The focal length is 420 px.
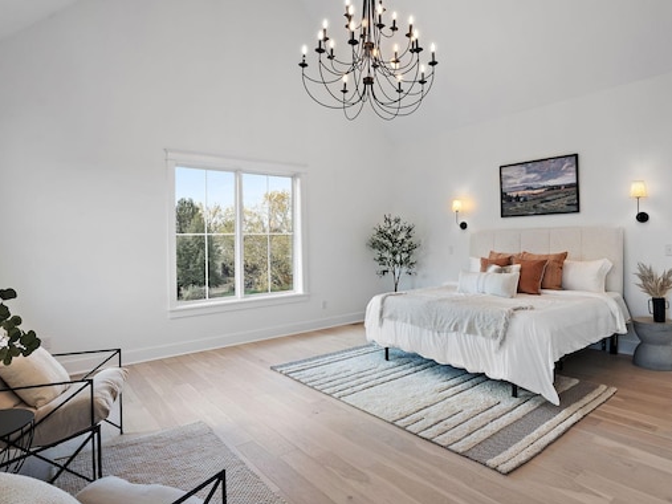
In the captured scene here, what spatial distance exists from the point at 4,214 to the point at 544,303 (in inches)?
184

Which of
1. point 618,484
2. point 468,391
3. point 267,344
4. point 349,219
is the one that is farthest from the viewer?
point 349,219

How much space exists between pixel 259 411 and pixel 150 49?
3733mm

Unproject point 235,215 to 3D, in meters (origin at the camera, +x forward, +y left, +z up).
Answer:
(5.12, 1.21, 0.43)

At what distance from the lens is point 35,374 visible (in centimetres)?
214

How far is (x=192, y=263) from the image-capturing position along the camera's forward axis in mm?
4806

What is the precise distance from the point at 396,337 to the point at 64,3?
4186mm

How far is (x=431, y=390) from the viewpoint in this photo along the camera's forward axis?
129 inches

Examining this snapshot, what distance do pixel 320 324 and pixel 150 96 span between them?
336 cm

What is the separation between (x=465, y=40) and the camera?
466cm

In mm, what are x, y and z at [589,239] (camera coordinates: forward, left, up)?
(4409, -2728, 133)

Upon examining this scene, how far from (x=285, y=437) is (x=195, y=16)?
4.38m

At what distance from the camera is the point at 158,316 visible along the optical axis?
4.47 meters

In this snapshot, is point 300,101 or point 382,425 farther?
point 300,101

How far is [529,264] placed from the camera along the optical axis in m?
4.29

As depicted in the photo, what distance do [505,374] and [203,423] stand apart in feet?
7.14

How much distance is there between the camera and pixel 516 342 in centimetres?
298

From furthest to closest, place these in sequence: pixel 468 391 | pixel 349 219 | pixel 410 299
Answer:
pixel 349 219
pixel 410 299
pixel 468 391

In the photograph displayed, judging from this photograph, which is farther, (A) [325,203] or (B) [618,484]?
(A) [325,203]

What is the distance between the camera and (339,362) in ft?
13.5

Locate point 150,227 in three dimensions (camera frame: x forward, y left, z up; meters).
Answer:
(4.42, 1.91, 0.25)

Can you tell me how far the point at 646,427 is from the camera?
254 cm

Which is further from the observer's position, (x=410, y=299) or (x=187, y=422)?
(x=410, y=299)
